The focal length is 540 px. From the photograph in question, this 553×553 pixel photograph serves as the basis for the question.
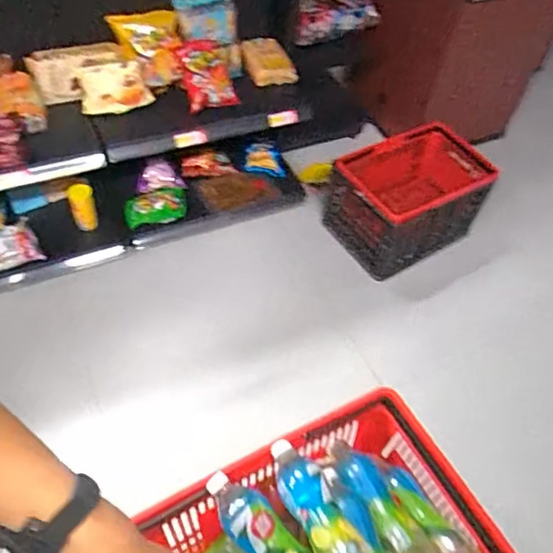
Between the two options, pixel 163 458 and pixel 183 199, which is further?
pixel 183 199

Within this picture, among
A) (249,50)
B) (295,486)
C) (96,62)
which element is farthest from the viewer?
(249,50)

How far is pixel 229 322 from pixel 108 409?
47.4cm

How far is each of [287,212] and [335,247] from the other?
214 mm

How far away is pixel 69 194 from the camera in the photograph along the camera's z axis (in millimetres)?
1753

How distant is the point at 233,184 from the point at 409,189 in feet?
2.05

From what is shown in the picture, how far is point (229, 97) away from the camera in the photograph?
1706mm

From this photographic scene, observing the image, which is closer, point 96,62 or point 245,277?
point 96,62

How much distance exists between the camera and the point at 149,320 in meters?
1.80

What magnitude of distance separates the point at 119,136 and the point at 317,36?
826 millimetres

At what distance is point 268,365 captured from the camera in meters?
1.78

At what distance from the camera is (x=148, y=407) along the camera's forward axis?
169.0cm

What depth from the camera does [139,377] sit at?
68.00 inches

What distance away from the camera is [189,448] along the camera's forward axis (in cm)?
164.6

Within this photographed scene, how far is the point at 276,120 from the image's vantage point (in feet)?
5.69

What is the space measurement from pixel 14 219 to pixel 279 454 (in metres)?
1.26

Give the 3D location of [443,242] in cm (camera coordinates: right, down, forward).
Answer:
(59.0, -12.1, 191.0)

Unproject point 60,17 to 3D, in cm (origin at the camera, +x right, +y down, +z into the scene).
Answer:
(-66.6, -79.8, 167.1)

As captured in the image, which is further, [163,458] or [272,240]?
[272,240]

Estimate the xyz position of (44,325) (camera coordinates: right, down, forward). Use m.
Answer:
(-0.729, 0.155, 1.705)

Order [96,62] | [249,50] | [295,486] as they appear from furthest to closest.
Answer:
[249,50], [96,62], [295,486]

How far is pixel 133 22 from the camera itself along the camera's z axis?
1.63 m

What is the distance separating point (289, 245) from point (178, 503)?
4.179 ft
